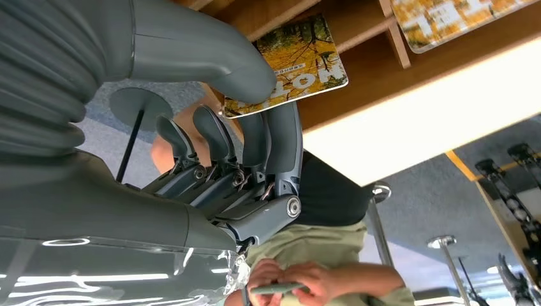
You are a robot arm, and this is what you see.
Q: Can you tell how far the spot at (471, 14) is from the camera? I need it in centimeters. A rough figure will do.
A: I'd estimate 11 cm.
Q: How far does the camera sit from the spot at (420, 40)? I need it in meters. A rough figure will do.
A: Approximately 0.12 m.
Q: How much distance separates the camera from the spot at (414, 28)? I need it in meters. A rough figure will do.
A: Roughly 0.12 m.
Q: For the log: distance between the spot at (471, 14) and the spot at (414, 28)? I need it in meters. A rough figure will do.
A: Straight line: 0.02 m.
